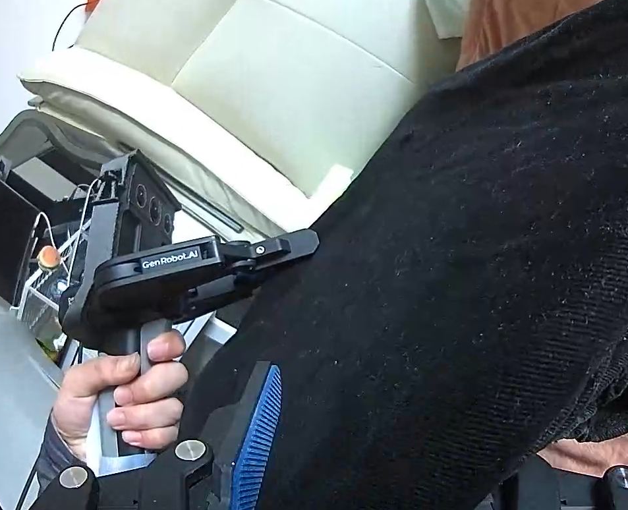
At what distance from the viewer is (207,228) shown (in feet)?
2.039

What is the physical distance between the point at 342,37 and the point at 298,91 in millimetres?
100

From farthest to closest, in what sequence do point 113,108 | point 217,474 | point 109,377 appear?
point 113,108
point 109,377
point 217,474

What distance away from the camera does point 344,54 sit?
1.746 ft

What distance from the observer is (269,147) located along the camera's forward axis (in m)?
0.593

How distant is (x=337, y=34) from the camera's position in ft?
1.720

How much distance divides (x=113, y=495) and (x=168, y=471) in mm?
14

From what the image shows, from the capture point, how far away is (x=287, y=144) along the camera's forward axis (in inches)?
23.19

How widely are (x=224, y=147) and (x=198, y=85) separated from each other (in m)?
0.104

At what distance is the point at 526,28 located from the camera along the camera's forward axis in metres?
0.230

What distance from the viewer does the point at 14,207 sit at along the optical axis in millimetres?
695

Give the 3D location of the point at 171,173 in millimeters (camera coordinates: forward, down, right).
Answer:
(591, -122, -214)

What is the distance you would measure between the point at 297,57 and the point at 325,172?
174mm

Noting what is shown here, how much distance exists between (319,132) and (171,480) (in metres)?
0.552

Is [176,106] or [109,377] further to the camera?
[176,106]

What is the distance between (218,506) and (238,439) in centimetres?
1.9

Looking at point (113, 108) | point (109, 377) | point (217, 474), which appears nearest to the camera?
point (217, 474)

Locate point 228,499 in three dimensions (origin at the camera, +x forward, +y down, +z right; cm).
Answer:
(7.2, 4.8, -1.8)

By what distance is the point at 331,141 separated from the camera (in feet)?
1.910

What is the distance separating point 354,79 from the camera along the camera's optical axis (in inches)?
21.36

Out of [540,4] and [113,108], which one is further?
[113,108]

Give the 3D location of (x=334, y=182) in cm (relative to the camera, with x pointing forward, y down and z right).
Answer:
(59.8, -10.5, 2.9)
